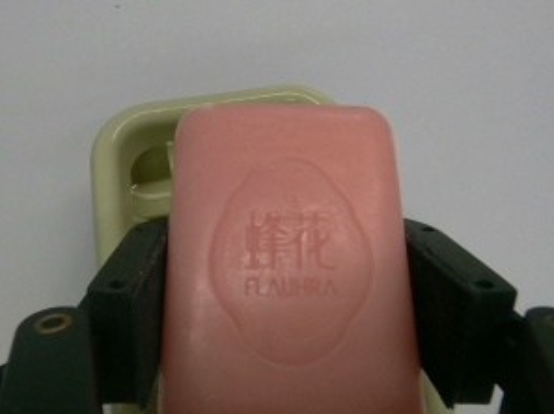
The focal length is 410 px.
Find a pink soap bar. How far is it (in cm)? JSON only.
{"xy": [290, 368], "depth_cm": 7.1}
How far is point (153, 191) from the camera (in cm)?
13.9
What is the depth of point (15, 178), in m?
0.155
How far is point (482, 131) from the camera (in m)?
0.174
